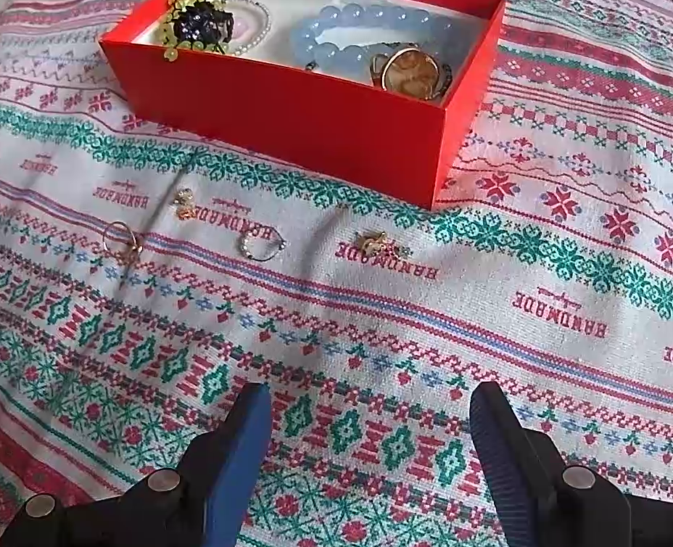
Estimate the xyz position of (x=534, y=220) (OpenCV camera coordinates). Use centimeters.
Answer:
(8.3, -2.3, 17.4)

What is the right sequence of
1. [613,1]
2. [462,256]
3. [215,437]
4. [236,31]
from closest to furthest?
[215,437] → [462,256] → [236,31] → [613,1]

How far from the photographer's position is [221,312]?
17.6 cm

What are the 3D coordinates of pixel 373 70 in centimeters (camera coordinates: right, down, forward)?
(1.3, -7.7, 15.6)

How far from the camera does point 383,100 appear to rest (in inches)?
5.70

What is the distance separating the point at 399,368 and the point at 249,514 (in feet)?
0.24

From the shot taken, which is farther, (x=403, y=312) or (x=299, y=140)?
(x=299, y=140)

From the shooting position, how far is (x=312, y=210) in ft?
0.62

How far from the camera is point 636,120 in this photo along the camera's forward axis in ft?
0.63

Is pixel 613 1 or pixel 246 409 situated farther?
pixel 613 1

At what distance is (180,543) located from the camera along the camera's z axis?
6.4 cm

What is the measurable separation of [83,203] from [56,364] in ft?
0.30

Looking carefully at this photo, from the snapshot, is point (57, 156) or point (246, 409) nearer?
point (246, 409)

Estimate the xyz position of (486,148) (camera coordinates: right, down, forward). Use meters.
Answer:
(0.072, -0.061, 0.201)

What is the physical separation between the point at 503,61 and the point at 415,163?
123 millimetres

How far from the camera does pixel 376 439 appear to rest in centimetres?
14.3

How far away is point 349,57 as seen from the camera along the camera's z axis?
0.578ft

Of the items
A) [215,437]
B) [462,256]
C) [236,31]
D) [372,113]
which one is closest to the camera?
[215,437]

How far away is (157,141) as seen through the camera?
220 millimetres

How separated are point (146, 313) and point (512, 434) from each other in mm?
151

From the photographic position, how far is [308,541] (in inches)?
4.86

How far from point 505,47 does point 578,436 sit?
0.716 feet

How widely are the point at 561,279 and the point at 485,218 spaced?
41 mm
